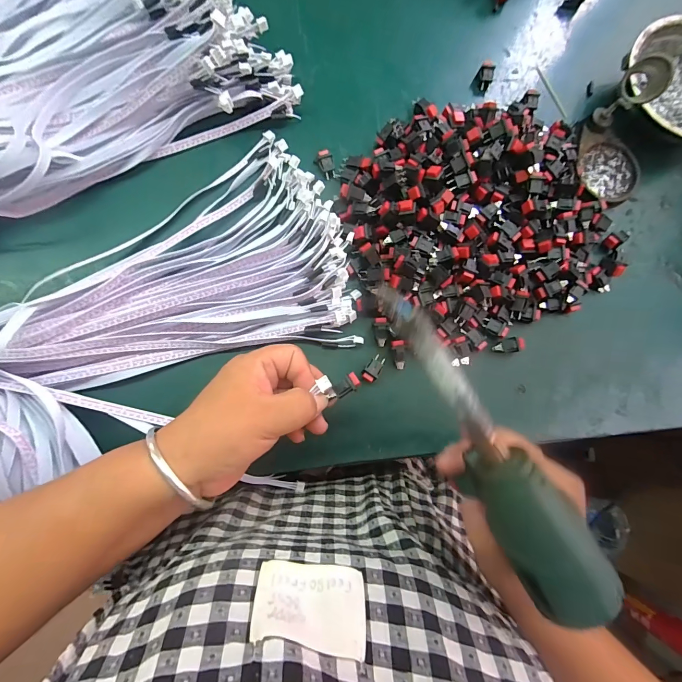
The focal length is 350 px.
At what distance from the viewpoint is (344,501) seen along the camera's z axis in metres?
0.304

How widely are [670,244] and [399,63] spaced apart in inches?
12.88

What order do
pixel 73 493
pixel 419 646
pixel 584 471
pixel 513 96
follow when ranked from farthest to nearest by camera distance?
pixel 584 471 → pixel 513 96 → pixel 73 493 → pixel 419 646

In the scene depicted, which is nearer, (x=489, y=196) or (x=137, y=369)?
(x=137, y=369)

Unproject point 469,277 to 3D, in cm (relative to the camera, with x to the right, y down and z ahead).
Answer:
(11.2, -5.6, 30.4)

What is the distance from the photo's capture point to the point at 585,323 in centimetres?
32.9

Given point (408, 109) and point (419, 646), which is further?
point (408, 109)

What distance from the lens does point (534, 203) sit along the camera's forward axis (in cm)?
31.0

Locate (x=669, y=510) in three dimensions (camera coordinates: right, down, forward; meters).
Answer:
(0.740, 0.383, 0.786)

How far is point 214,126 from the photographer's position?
1.053 ft

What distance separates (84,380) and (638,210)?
53.6 centimetres

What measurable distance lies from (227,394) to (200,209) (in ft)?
0.631

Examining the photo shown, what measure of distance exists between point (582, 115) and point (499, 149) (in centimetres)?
13.2

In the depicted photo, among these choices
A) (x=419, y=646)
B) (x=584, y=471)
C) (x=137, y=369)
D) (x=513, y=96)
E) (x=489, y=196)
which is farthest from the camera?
(x=584, y=471)

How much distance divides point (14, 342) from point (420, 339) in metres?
0.286

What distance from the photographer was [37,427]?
0.832 ft

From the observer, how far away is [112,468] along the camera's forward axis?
19.8 cm

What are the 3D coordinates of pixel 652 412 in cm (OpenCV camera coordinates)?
(28.5, 6.5, 31.9)

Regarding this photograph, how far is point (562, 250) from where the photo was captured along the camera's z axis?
315 mm

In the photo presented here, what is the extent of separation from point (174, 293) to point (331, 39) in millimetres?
300

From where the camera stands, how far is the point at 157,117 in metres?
0.305

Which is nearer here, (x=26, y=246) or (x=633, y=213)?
(x=26, y=246)

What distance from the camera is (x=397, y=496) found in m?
0.320
